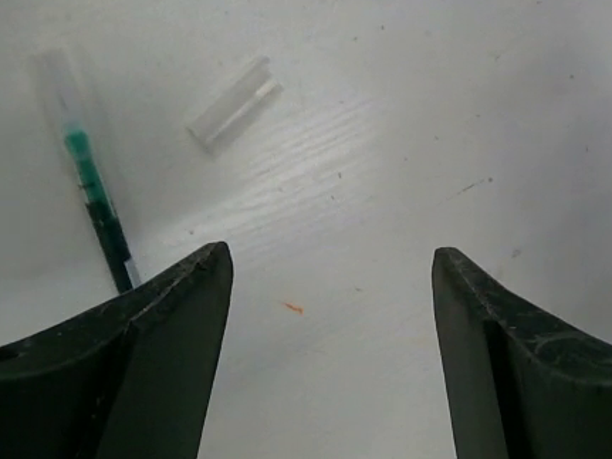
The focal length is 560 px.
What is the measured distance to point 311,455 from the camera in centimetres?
29.7

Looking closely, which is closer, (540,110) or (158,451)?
(158,451)

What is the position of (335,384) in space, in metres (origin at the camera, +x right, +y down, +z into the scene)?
(0.016, 0.079, 0.290)

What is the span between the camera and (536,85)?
0.919 feet

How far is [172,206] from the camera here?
0.24 metres

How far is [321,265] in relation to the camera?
0.881 ft

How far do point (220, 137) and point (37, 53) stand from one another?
7.3 centimetres

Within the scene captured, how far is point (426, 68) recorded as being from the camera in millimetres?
258

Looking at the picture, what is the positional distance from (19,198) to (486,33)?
219 millimetres

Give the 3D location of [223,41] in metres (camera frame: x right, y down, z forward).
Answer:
(-0.033, -0.076, 0.226)

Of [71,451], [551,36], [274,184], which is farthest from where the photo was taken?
[551,36]

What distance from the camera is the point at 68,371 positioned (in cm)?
7.1

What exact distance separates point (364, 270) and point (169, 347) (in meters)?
0.18

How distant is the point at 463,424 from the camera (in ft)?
0.35

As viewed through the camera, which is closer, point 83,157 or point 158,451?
point 158,451

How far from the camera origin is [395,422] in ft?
1.02

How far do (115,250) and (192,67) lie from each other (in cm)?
8.0
